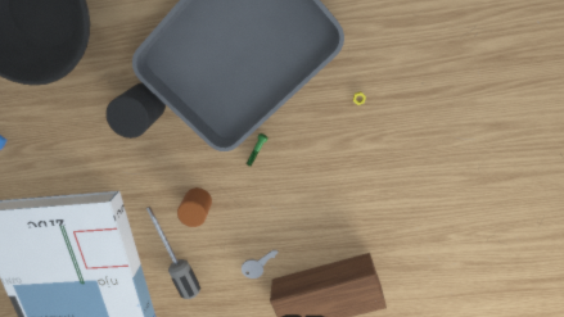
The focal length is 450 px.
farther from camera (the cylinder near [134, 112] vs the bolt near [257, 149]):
the bolt
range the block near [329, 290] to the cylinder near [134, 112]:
24.1 centimeters
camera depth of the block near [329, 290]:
42.3 centimeters
